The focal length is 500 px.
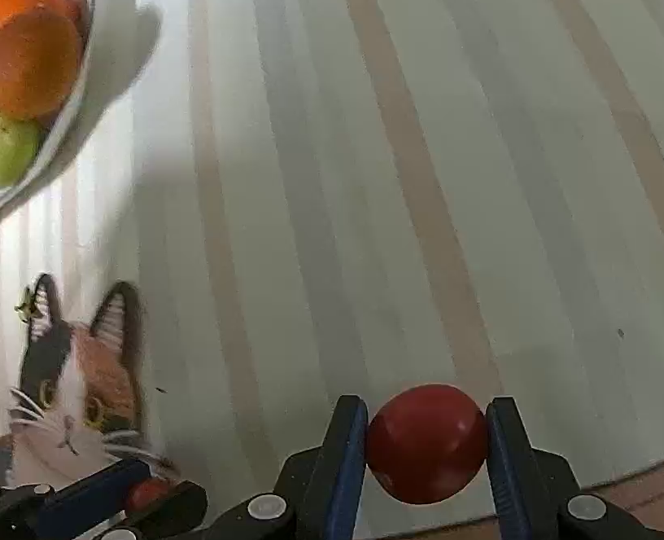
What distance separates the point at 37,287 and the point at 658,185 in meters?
0.303

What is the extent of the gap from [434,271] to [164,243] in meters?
0.121

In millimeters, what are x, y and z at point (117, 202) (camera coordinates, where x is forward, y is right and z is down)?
(235, -109, -34)

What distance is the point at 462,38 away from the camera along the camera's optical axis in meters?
0.185

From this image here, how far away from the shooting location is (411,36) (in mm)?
193

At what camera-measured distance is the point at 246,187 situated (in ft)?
0.678

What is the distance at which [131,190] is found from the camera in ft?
0.763

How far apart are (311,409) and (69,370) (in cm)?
13.7

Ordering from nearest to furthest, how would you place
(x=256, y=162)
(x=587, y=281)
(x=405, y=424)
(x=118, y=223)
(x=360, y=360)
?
1. (x=405, y=424)
2. (x=587, y=281)
3. (x=360, y=360)
4. (x=256, y=162)
5. (x=118, y=223)

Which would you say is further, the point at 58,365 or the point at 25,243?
the point at 25,243

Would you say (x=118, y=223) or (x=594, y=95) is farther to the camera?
(x=118, y=223)

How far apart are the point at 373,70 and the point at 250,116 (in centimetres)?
5.7

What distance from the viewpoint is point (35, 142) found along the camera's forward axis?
0.234 m

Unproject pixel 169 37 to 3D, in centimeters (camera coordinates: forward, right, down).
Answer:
(24.8, -9.4, -12.7)

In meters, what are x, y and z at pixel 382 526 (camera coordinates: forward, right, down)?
(0.162, 0.015, 0.091)

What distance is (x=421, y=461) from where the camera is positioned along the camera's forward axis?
0.347 ft

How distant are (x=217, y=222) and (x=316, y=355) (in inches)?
2.82

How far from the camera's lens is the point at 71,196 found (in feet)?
0.824

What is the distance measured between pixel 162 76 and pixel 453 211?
0.171 meters

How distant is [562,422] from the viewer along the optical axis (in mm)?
147

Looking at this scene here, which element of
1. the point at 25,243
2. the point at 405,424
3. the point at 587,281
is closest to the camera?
the point at 405,424

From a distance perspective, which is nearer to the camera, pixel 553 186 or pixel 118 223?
pixel 553 186

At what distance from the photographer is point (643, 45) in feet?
0.516
